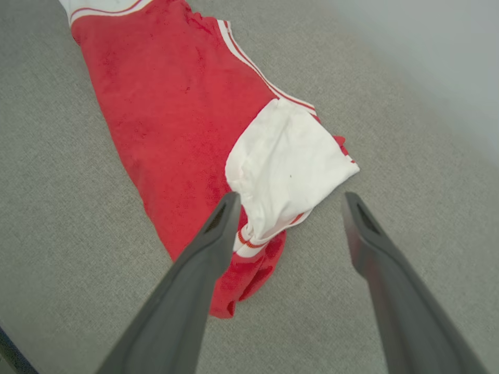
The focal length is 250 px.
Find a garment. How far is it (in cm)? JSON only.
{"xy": [210, 129], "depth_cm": 21.9}
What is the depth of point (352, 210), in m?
0.094
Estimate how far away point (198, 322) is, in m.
0.068
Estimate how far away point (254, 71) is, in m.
0.268
